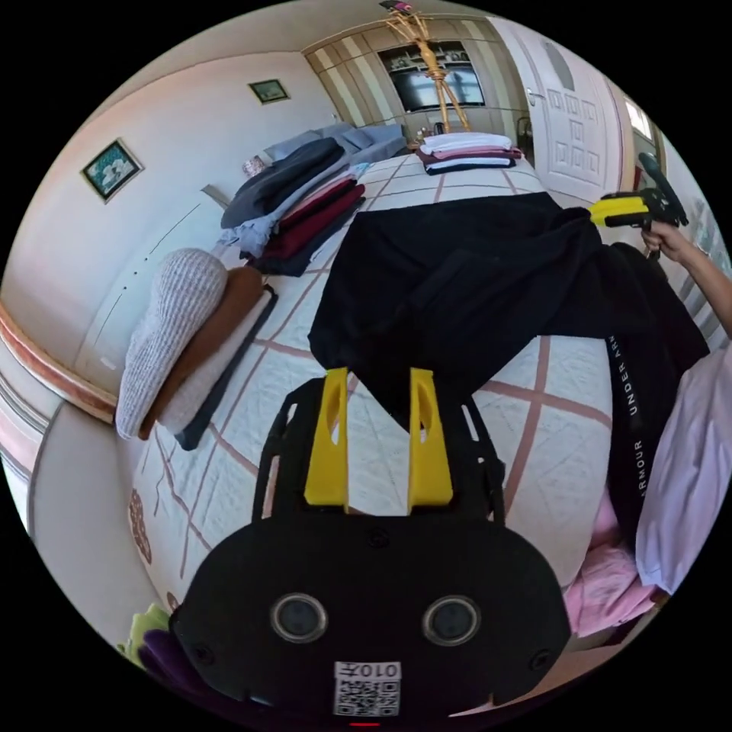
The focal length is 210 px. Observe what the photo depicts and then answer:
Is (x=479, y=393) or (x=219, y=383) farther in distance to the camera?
(x=219, y=383)

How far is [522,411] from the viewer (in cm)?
17.2

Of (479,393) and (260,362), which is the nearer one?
(479,393)

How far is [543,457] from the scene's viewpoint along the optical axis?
0.148 metres

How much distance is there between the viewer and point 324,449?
77mm

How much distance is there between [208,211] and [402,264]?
2.176m

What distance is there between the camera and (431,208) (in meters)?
0.355

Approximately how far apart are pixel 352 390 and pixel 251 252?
14.12 inches

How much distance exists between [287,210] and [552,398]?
516mm

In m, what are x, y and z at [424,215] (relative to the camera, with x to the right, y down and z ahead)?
(0.110, -0.315, 0.350)

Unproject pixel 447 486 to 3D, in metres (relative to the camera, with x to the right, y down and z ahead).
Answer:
(0.026, 0.038, 0.063)

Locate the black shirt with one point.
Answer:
[457,282]

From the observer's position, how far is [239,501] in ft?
0.806

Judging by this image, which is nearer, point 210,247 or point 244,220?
point 244,220

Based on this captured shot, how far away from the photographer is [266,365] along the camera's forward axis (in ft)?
1.096

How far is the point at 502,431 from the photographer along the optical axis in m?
0.173

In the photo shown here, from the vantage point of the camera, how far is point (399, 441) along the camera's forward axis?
0.674ft

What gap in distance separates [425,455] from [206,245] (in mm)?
2214
